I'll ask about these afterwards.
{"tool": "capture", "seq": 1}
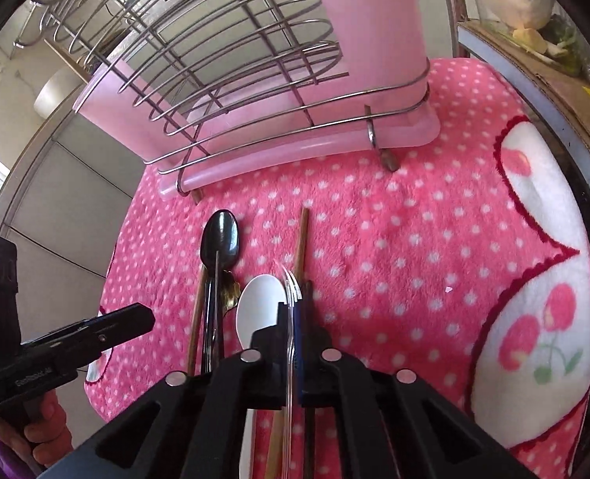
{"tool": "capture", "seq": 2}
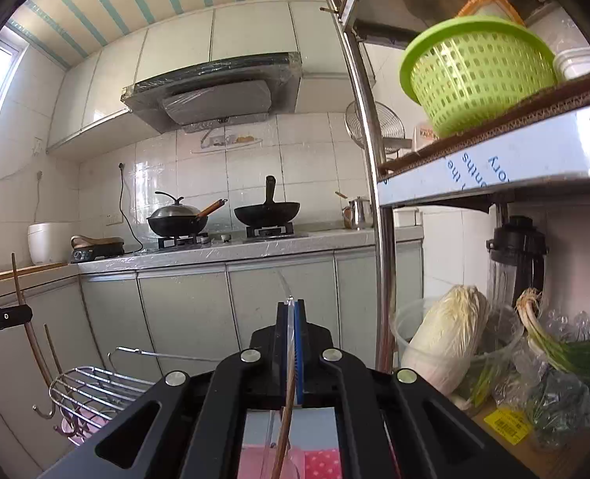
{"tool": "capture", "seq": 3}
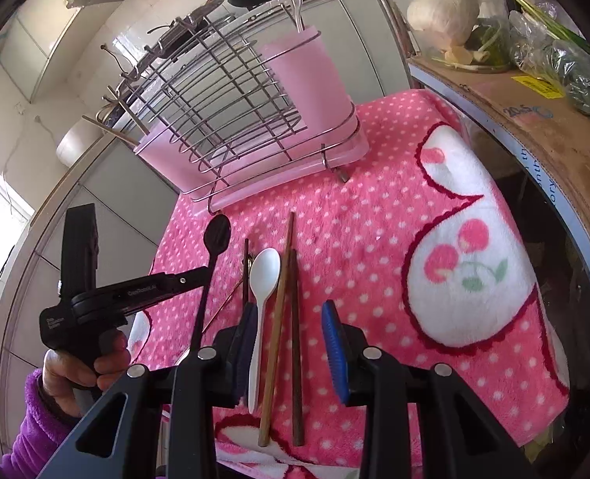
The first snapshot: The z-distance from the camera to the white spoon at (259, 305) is 0.147 m.
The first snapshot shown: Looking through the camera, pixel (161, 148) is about 0.190 m away.
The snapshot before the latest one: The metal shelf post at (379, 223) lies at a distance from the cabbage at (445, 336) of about 0.222 m.
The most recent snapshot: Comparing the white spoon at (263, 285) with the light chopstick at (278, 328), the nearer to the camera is the light chopstick.
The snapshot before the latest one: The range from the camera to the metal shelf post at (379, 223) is 0.402 m.
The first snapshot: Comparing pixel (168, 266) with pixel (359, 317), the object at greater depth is pixel (168, 266).
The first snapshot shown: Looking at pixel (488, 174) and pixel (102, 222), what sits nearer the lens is pixel (488, 174).
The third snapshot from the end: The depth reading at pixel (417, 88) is 0.116 m.
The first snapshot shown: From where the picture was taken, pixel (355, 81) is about 0.123 m away.
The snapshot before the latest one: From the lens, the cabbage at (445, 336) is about 0.283 m away.
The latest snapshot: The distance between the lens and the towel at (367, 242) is 0.211 m.
